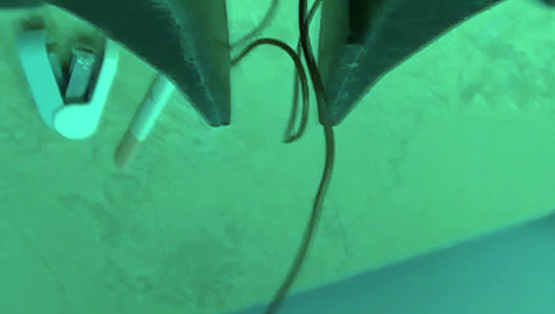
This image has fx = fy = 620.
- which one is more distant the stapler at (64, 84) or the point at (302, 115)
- The point at (302, 115)
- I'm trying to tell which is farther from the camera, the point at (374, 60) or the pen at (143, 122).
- The pen at (143, 122)
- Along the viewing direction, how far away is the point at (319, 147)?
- 471 millimetres
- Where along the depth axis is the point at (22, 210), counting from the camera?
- 450 millimetres
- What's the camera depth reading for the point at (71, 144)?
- 419 millimetres
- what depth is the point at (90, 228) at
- 477 millimetres
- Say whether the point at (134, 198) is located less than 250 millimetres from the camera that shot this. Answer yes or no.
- No
